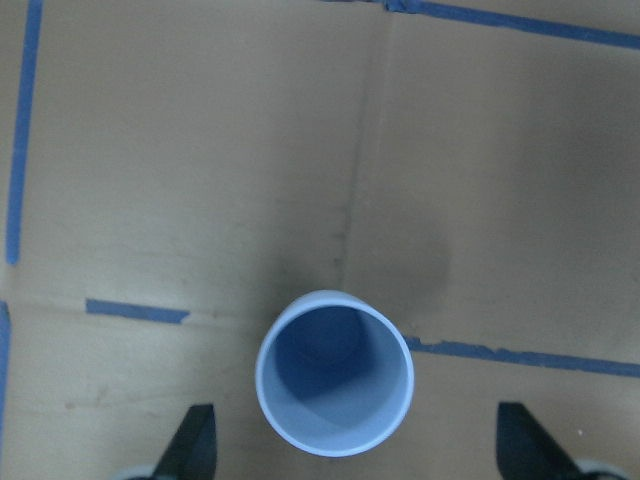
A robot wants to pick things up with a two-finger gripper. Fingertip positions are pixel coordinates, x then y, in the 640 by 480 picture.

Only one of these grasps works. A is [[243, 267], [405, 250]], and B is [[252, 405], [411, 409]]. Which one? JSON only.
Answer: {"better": "B", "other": "misses"}

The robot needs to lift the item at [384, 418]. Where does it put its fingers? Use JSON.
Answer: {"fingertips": [[252, 373], [412, 350]]}

